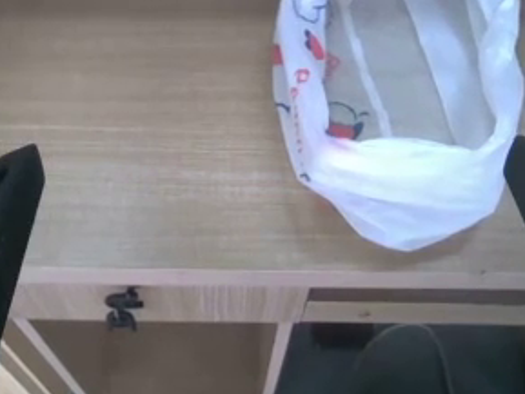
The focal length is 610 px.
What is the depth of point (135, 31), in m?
0.563
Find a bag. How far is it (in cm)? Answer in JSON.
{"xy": [398, 68], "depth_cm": 53.3}
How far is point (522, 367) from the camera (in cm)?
107.7
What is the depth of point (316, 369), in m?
1.079
